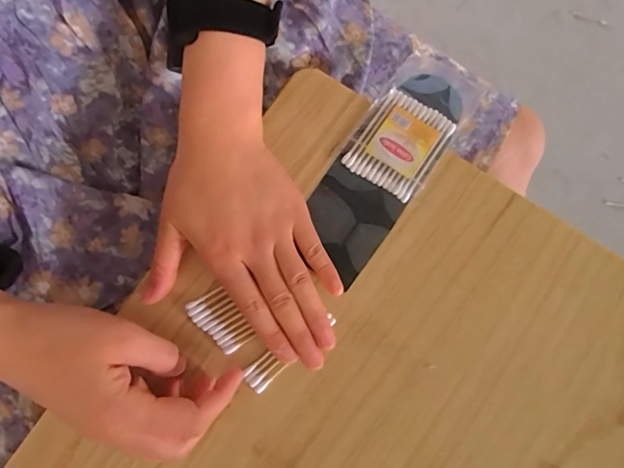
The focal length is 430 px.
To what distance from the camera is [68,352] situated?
228mm

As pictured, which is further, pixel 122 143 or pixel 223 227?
pixel 122 143

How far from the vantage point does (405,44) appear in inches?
14.69

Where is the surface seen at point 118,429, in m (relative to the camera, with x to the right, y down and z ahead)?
(-0.105, 0.106, 0.234)

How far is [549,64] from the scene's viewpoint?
908 mm

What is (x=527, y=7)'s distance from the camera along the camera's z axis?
0.936 metres

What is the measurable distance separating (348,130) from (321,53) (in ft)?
0.242

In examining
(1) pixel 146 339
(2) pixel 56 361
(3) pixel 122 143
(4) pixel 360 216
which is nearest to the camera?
(2) pixel 56 361

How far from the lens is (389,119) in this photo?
319 mm

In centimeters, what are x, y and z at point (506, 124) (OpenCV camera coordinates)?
(17.9, -10.1, 39.4)

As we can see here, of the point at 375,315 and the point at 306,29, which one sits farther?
the point at 306,29

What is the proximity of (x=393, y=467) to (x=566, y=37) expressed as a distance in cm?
98.1

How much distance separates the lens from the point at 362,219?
0.311m

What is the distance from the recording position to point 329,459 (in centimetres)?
28.4

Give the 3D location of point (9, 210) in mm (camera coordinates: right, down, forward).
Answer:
(-221, -17, 316)

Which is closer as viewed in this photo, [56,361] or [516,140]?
[56,361]

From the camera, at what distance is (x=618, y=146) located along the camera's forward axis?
0.833 meters

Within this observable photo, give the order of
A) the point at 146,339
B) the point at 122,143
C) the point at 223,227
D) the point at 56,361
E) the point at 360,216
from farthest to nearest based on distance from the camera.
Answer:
the point at 122,143, the point at 360,216, the point at 223,227, the point at 146,339, the point at 56,361

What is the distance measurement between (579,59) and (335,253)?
0.880 m

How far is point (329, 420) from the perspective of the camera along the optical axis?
11.38 inches

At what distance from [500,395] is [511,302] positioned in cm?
6.3

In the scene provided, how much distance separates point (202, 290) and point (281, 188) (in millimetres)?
91

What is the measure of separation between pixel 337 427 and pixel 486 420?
0.329 ft
